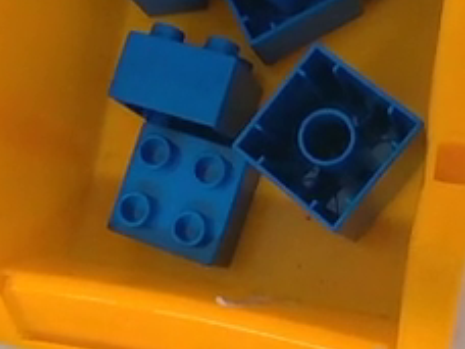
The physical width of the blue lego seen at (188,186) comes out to 0.03 metres.
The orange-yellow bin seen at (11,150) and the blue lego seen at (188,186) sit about 0.05 metres from each other.
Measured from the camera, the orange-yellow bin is 0.20 metres away.
